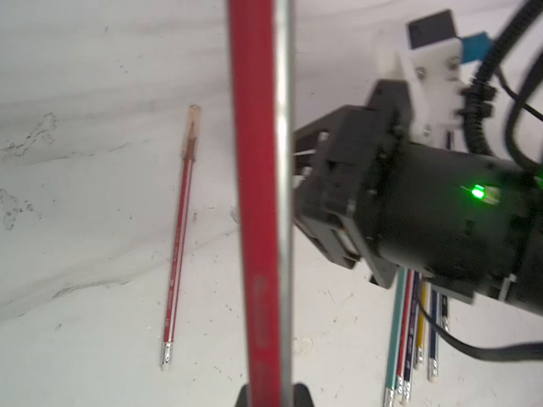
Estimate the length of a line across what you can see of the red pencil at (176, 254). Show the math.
True size ≈ 20.3 cm
Edges: (163, 370), (195, 105)
Apparent size = √((195 − 163)² + (370 − 105)²) = 267 px
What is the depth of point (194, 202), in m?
0.291
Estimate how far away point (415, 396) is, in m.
0.311
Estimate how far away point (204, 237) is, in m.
0.287
